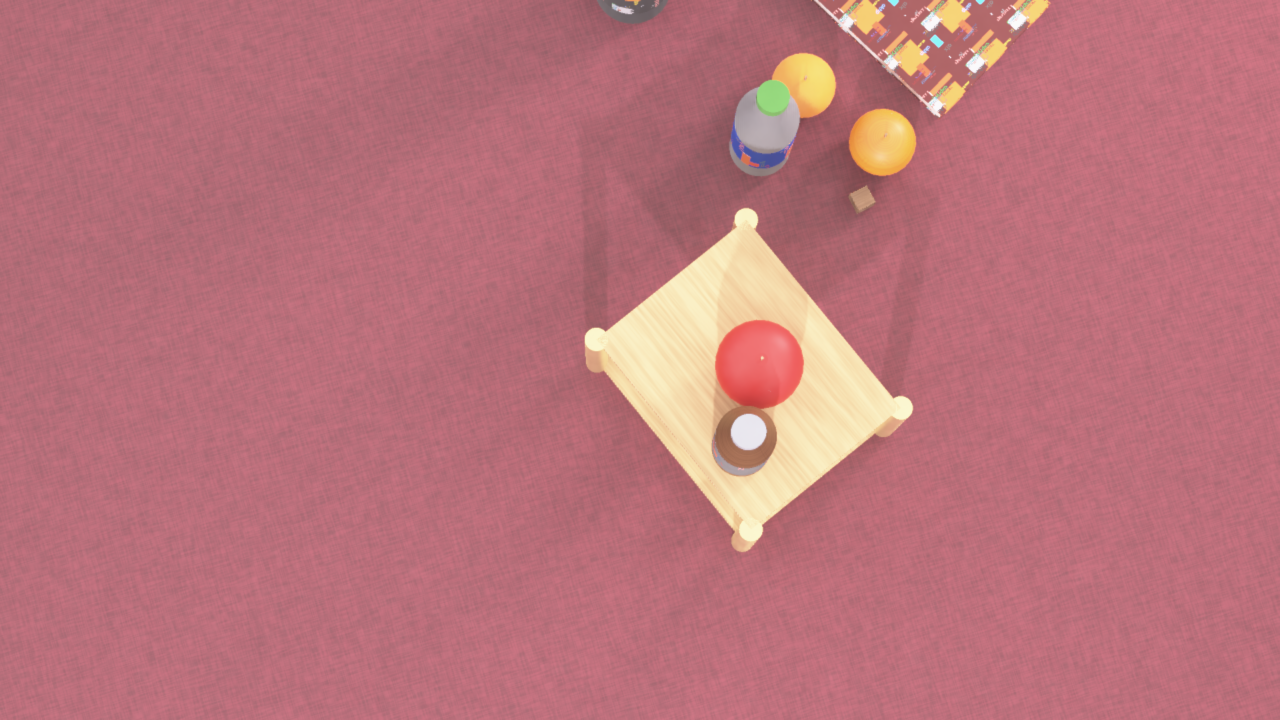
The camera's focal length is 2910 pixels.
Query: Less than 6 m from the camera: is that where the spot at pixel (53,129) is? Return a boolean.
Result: True
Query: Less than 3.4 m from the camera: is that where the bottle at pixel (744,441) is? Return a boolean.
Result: True
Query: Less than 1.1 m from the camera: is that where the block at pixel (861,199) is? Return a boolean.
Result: False
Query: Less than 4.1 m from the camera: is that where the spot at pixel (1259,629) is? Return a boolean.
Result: True
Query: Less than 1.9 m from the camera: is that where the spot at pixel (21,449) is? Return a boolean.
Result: False
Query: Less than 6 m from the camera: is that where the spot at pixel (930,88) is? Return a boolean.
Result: True
